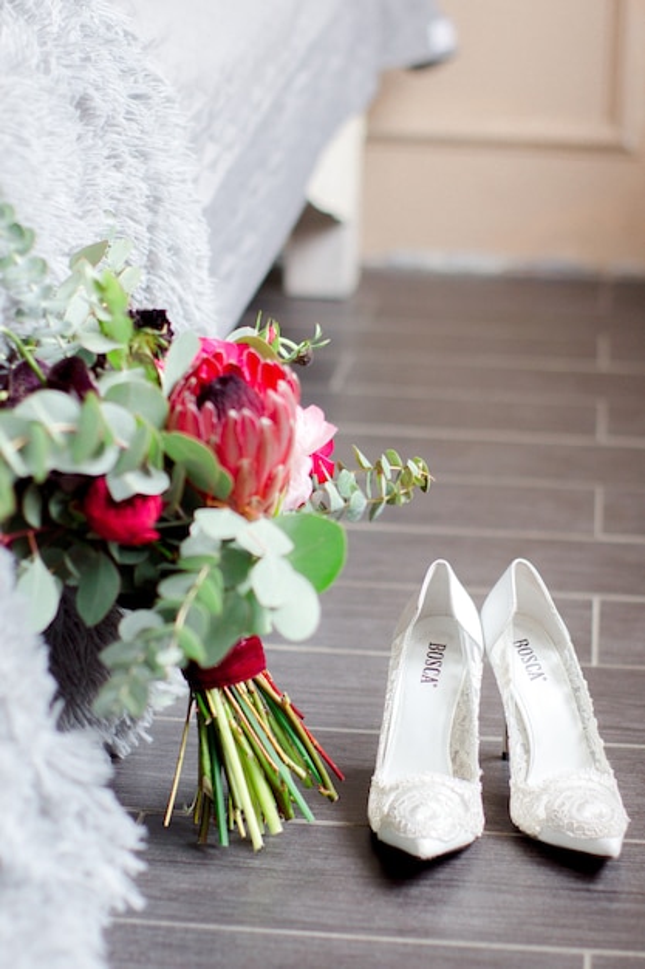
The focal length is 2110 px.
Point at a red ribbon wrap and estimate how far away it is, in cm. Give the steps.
Position in the image: (229, 666)
Endpoints: (189, 683), (263, 652)
Apparent size = √((263 - 189)² + (683 - 652)²) = 80 px
Actual size ≈ 5.4 cm
Distance = focal length · actual size / apparent size = 2110 · 5.4 / 80 = 142.4 cm
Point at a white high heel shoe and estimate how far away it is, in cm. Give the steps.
Position in the image: (430, 725)
Endpoints: (421, 855), (443, 561)
Apparent size = √((443 - 421)² + (855 - 561)²) = 295 px
Actual size ≈ 21.6 cm
Distance = focal length · actual size / apparent size = 2110 · 21.6 / 295 = 154.5 cm
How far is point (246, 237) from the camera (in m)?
2.066
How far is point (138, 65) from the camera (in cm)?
162.1
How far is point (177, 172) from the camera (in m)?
1.641
